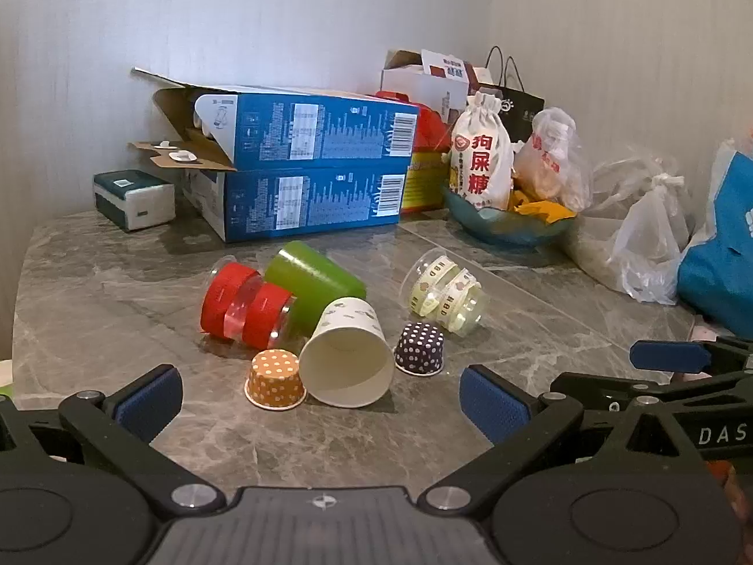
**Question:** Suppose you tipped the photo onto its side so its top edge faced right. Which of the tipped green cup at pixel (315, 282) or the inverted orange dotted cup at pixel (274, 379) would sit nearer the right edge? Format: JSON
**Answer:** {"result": "the tipped green cup"}

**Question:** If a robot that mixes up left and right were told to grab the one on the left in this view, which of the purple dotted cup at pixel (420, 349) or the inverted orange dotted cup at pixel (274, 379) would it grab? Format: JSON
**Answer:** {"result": "the purple dotted cup"}

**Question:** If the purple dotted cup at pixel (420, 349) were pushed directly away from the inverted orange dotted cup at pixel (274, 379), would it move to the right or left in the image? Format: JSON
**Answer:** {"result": "right"}

